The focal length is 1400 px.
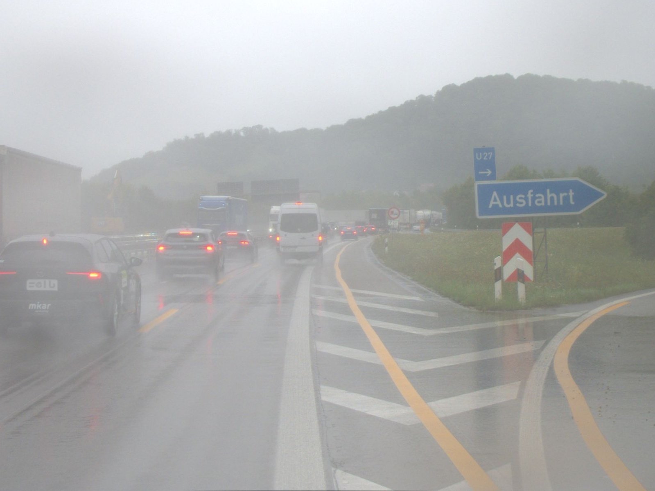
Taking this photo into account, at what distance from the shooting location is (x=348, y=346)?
1134 inches

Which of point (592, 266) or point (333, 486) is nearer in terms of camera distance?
point (333, 486)

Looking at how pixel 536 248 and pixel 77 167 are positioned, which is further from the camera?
pixel 536 248

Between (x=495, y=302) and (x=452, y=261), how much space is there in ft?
3.98

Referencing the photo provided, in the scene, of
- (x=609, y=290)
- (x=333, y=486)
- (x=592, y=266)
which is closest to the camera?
(x=333, y=486)

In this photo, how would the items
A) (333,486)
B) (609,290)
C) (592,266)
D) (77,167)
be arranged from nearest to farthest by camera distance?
(333,486) → (77,167) → (592,266) → (609,290)

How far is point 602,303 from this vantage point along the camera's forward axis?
28284mm

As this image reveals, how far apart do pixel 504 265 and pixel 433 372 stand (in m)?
2.59

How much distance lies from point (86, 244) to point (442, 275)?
12.3 metres

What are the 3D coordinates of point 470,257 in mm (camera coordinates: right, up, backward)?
(2921, -234, -28769)

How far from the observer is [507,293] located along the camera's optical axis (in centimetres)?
2860

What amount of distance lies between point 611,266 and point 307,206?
101 ft

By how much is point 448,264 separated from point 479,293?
2.79 feet

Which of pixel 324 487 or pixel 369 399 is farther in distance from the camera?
pixel 369 399

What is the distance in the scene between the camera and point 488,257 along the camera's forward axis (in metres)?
28.7

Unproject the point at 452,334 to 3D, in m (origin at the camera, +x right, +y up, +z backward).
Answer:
(2.54, -1.81, -28.67)

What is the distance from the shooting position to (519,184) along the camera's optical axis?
121 ft

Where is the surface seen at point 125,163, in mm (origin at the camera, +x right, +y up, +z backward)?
(-2580, 1045, -17862)

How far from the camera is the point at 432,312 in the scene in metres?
28.8

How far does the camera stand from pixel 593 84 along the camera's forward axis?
28093 mm

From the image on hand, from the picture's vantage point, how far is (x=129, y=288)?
19.4m

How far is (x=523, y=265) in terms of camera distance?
28.6 m

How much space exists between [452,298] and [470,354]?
119cm
